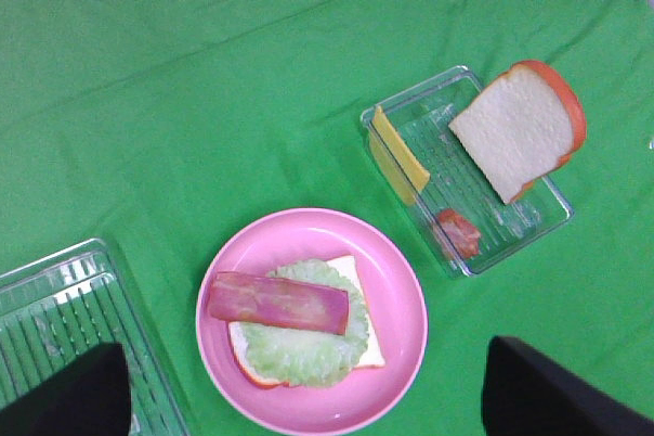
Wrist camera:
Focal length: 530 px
Compared with the jaws, is the pink plate at pixel [284, 238] on the left or the right?

Should be left.

i need the depth for the reddish bacon strip at pixel [240, 297]
In inches, please.

The reddish bacon strip at pixel [240, 297] sits about 18.8 in away.

What's the sideways correction so the jaws line up with the reddish bacon strip at pixel [240, 297] (inches)?

About 2.1 in left.

Is the gripper going to be short of the pink plate at pixel [284, 238] even after moving 40 in in the direction it points?

Nope

